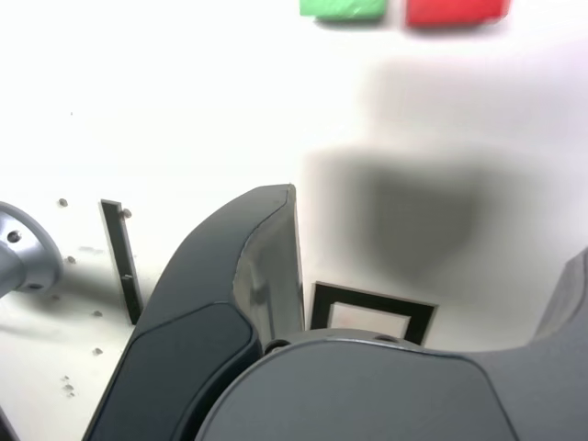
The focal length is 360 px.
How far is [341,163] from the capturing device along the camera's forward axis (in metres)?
0.239

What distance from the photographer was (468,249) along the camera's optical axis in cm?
24.7

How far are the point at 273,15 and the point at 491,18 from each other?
0.377 ft

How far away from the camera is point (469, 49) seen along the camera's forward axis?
191 mm

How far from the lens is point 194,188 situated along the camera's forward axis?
0.908ft

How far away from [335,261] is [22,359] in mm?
464

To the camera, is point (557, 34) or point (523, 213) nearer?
point (557, 34)

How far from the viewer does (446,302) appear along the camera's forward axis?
27.3 centimetres

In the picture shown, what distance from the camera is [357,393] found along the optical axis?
2.13 inches

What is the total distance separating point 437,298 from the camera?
273 mm

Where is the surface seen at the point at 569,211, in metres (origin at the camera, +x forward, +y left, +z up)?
(0.220, -0.172, 0.006)

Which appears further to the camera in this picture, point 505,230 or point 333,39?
point 505,230

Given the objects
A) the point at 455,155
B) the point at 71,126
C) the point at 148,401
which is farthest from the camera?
the point at 71,126

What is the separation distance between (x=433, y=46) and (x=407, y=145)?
57mm

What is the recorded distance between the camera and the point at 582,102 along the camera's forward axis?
0.191 metres

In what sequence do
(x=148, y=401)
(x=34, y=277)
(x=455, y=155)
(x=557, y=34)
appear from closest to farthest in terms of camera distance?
(x=148, y=401) < (x=557, y=34) < (x=455, y=155) < (x=34, y=277)

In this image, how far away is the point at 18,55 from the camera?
0.843 ft

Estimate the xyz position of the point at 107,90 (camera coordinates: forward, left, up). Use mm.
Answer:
(254, 131, 93)

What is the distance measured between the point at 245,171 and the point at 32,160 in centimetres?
19.3

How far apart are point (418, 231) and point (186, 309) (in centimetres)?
20.7

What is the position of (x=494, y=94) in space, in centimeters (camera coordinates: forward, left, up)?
(19.9, -11.4, 7.1)

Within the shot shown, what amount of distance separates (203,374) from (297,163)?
19.7cm

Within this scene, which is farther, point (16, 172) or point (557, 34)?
point (16, 172)
